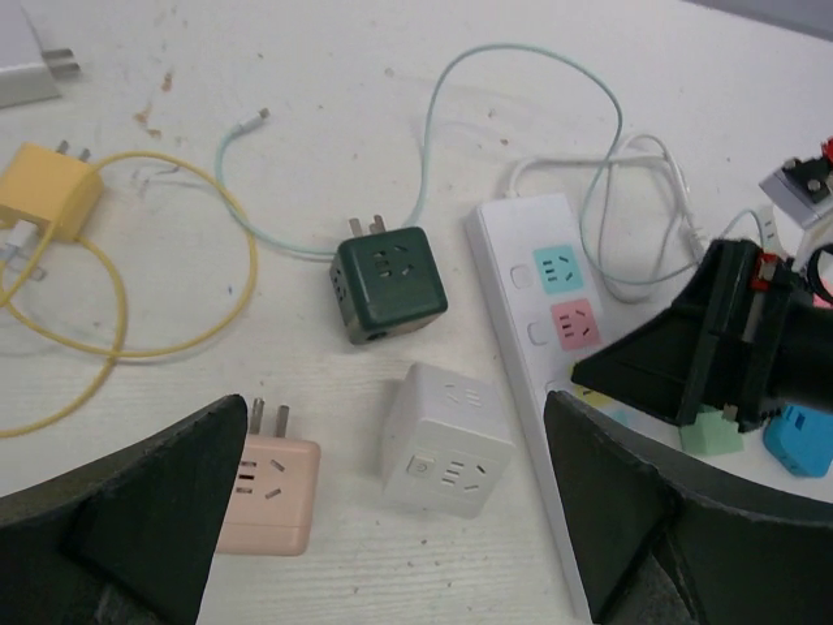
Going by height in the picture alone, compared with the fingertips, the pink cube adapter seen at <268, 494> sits lower.
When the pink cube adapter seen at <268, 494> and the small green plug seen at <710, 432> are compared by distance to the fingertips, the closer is the pink cube adapter.
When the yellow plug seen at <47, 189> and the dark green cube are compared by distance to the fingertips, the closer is the dark green cube.
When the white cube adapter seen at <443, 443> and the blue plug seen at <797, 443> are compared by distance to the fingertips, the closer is the white cube adapter.
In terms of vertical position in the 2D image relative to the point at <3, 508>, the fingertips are further up.
